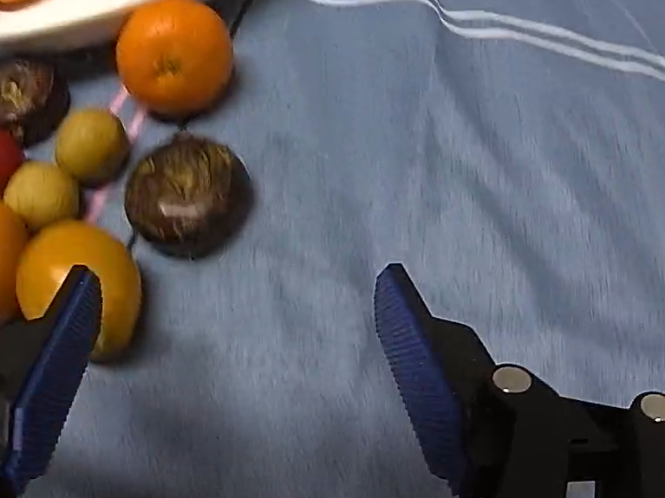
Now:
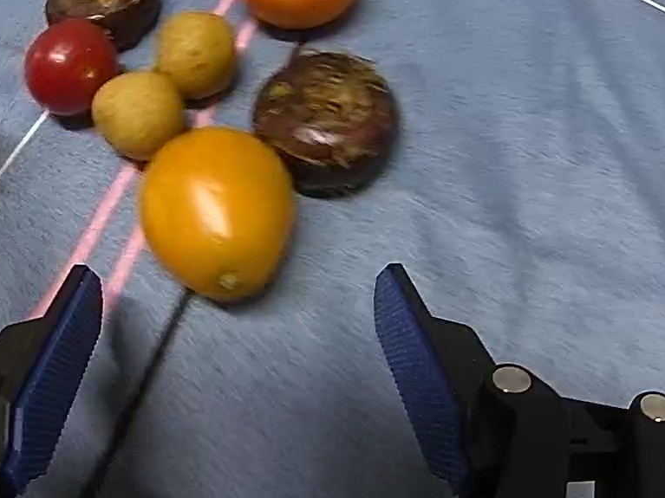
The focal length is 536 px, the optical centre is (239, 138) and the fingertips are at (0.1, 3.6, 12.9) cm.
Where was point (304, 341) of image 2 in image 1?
[174, 385]
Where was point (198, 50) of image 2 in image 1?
[86, 143]
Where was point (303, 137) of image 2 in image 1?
[155, 214]
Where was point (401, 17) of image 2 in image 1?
[275, 92]
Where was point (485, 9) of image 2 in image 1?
[355, 74]
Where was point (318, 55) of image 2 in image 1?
[185, 138]
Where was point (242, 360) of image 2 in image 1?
[121, 405]
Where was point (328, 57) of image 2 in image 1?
[189, 140]
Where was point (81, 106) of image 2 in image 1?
out of view
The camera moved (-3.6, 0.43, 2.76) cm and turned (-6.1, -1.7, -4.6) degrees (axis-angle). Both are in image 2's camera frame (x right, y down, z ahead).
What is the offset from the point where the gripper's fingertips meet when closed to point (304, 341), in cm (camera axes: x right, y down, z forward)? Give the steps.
Match in image 1: (174, 385)
Lens distortion: too large to triangulate
Depth: about 12.2 cm
Right of the camera: about 1.6 cm
Down from the camera: about 4.9 cm
From the fingertips = (right, down, depth) - fingertips = (1.6, 4.9, 12.2) - (0.1, 3.6, 12.9) = (1.5, 1.3, -0.7) cm
Between the fingers? maybe
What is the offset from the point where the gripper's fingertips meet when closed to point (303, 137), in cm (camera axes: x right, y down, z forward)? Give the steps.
Match in image 1: (155, 214)
Lens distortion: small
With the camera's turn undone = (155, 214) rotated by (6.1, 1.7, 4.6) degrees = (168, 150)
Parallax in x = 168 - 303 = -135 px
Pixels from centre = 168 - 239 = -71 px
Depth = (focal length * move right - pixels from centre * move ahead) / parallax = (536 * (-3.6) - (-71) * 2.76) / (-135) = (-1929.6 - (-195.96)) / (-135) = -1733.64 / (-135) = 12.8 cm
Right of the camera = (x - centre x) * depth / focal length = (303 - 239) * 12.8 / 536 = 1.5 cm
Down from the camera = (y - centre y) * depth / focal length = (137 - 138) * 12.8 / 536 = 0.0 cm
From the fingertips = (right, down, depth) - fingertips = (1.5, 0.0, 12.8) - (0.1, 3.6, 12.9) = (1.4, -3.6, -0.1) cm
Between the fingers? no
